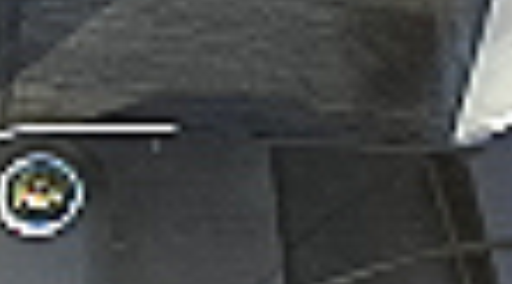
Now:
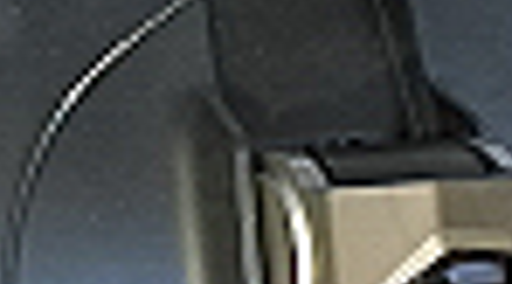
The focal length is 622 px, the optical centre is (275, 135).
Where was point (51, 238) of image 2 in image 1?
out of view
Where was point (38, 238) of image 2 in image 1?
out of view
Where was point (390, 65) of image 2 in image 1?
out of view
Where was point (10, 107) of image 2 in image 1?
out of view
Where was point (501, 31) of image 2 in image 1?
out of view
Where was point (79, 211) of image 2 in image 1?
out of view
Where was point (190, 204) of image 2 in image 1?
out of view
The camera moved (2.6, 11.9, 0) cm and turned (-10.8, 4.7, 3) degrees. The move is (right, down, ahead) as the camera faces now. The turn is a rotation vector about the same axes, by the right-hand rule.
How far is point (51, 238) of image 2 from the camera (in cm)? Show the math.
Same point in image 1: out of view, so can't triangulate
Depth ≈ 38.0 cm
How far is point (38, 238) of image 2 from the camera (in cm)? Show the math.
Same point in image 1: out of view, so can't triangulate
Depth ≈ 37.8 cm
